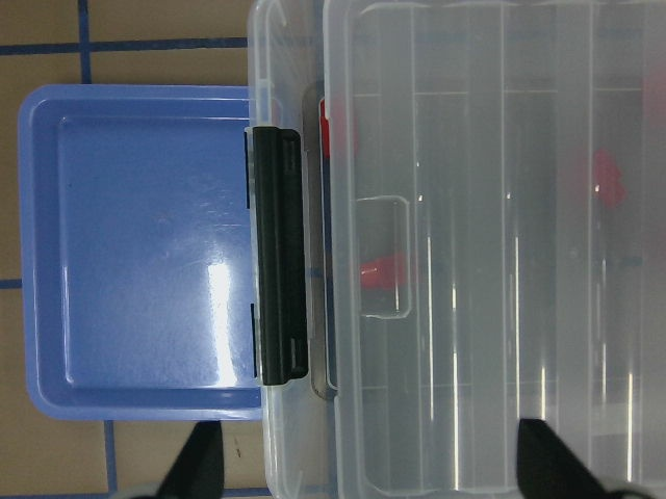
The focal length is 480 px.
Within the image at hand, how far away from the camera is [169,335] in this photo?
505mm

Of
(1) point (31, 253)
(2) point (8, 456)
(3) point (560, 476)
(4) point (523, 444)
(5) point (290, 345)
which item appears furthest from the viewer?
(2) point (8, 456)

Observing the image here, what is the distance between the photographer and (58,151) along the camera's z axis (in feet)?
1.60

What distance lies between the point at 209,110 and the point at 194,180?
0.236 feet

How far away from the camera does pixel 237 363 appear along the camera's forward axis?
0.51 meters

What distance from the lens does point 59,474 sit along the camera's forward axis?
51.6cm

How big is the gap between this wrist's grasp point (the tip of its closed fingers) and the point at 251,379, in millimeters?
374

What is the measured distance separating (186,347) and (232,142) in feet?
0.72

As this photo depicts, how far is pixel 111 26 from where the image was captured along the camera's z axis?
486mm

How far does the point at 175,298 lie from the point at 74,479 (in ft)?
0.75

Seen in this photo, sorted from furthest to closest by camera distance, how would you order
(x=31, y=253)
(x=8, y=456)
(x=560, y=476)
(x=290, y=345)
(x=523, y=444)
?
(x=8, y=456), (x=31, y=253), (x=290, y=345), (x=523, y=444), (x=560, y=476)

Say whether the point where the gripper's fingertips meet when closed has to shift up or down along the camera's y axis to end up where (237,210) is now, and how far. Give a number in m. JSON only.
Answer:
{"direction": "up", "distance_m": 0.098}

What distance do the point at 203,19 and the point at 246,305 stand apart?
0.967 feet

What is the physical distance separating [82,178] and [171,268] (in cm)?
12.8

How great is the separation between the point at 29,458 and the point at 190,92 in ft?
1.40

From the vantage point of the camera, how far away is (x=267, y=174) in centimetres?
32.5

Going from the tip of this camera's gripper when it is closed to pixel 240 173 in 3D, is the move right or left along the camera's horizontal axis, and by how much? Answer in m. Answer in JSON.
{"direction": "left", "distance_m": 0.111}

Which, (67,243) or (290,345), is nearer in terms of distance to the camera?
(290,345)

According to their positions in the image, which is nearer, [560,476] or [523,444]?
[560,476]

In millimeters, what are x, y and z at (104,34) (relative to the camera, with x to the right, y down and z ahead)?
(-236, -217, 486)

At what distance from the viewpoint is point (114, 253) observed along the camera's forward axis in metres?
0.50

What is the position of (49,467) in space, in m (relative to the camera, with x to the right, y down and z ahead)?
(-0.310, 0.236, 0.515)

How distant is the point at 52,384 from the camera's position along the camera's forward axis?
1.615ft

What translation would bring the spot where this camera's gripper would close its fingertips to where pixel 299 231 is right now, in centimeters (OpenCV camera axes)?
(-3.8, -7.1, 17.5)

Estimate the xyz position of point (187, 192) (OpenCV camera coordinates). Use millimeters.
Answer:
(-154, -58, 495)

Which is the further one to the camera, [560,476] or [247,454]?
[247,454]

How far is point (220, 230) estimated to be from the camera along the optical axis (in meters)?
0.50
